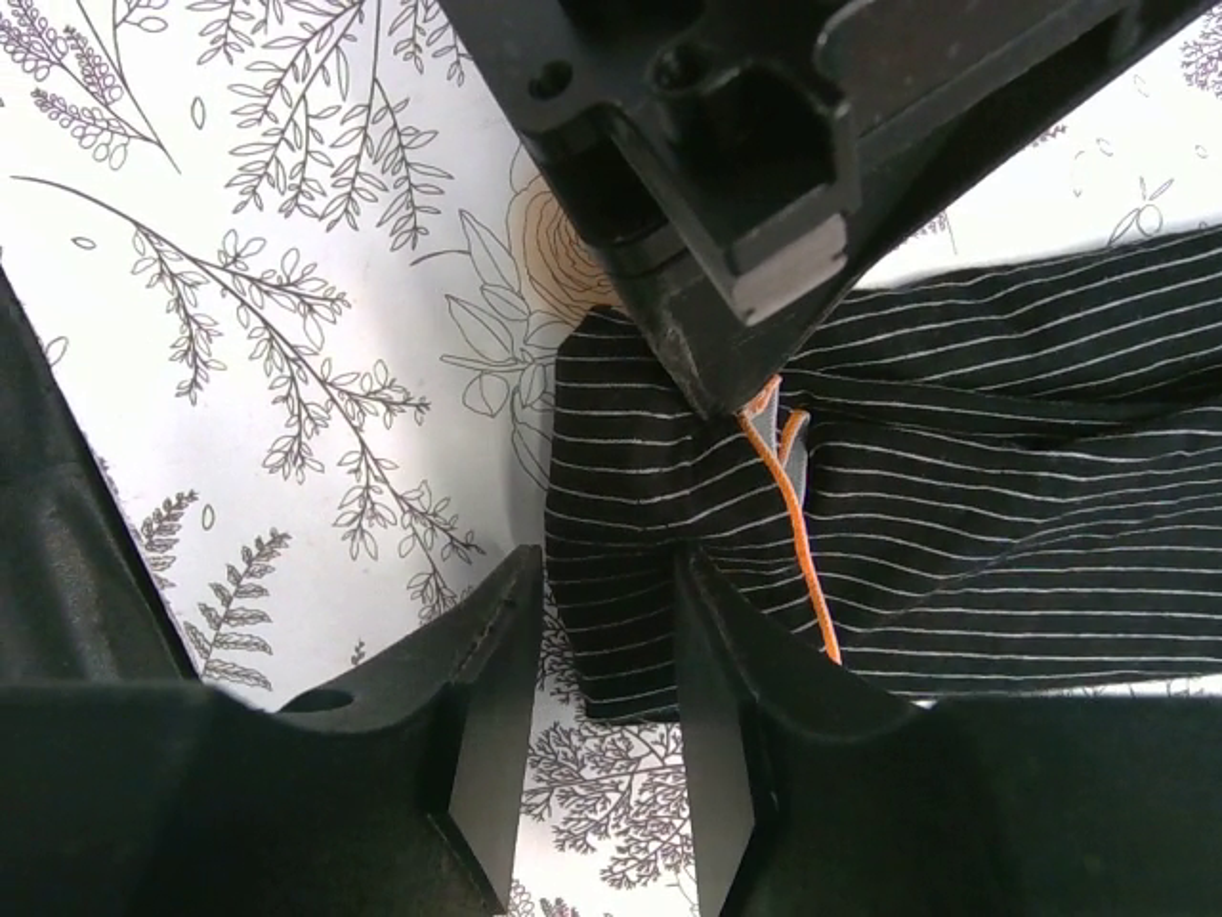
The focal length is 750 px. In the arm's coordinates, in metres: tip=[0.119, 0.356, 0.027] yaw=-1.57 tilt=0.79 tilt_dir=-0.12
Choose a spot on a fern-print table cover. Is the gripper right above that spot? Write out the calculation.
Fern-print table cover: pixel (298, 272)
Where the gripper would land: (604, 562)
Error right in the image ≈ -0.061 m
Error up in the image ≈ 0.058 m
Image right, in the arm's axes = (cos(yaw), sin(yaw)) = (cos(-1.57), sin(-1.57)) = (0.001, -1.000)
Image up, in the arm's axes = (-sin(yaw), cos(yaw)) = (1.000, 0.001)
Move = error right * image right + error up * image up = -0.061 * (0.001, -1.000) + 0.058 * (1.000, 0.001) = (0.058, 0.061) m
Goal = tip + move = (0.119, 0.356) + (0.058, 0.061) = (0.177, 0.417) m
Length of the move = sqrt(0.058^2 + 0.061^2) = 0.084 m
Lined up (within 0.02 m)? 0.084 >= 0.02, so no
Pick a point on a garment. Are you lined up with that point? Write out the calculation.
Garment: pixel (1012, 511)
Where the gripper would land: (604, 562)
Error right in the image ≈ 0.081 m
Error up in the image ≈ 0.010 m
Image right, in the arm's axes = (cos(yaw), sin(yaw)) = (cos(-1.57), sin(-1.57)) = (0.001, -1.000)
Image up, in the arm's axes = (-sin(yaw), cos(yaw)) = (1.000, 0.001)
Move = error right * image right + error up * image up = 0.081 * (0.001, -1.000) + 0.010 * (1.000, 0.001) = (0.010, -0.081) m
Goal = tip + move = (0.119, 0.356) + (0.010, -0.081) = (0.129, 0.275) m
Length of the move = sqrt(0.010^2 + (-0.081)^2) = 0.082 m
Lined up (within 0.02 m)? 0.082 >= 0.02, so no
